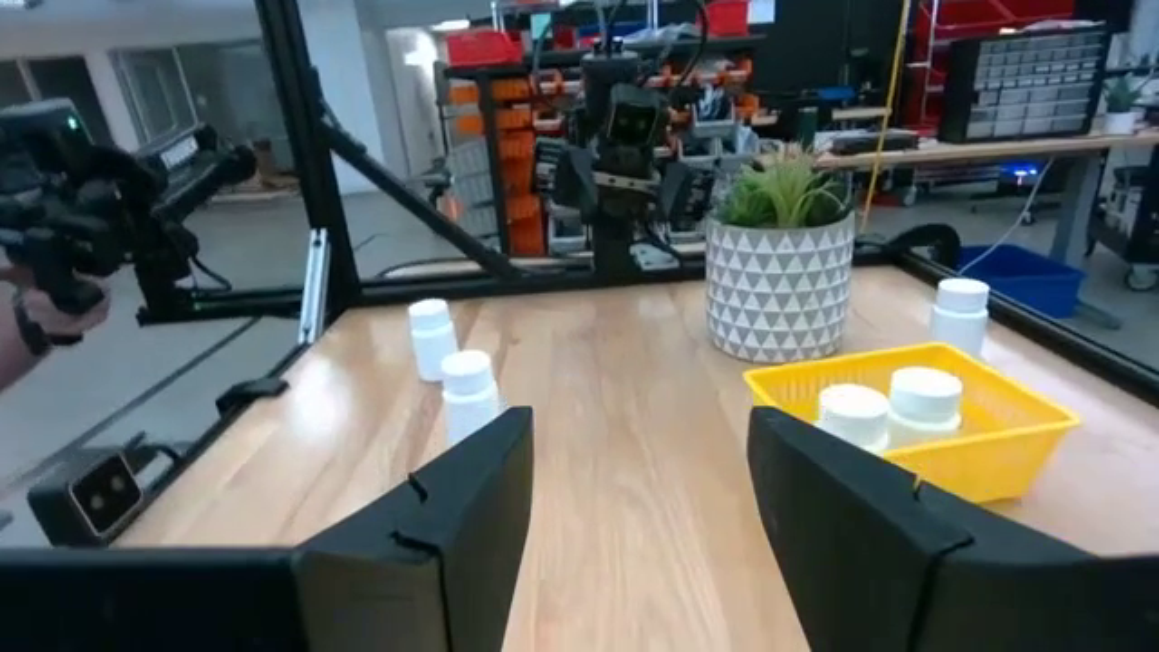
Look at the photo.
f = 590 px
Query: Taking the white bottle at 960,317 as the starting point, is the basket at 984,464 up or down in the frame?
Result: down
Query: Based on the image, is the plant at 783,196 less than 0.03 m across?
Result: No
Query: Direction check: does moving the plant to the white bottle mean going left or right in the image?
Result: right
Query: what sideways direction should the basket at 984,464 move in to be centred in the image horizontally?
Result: left
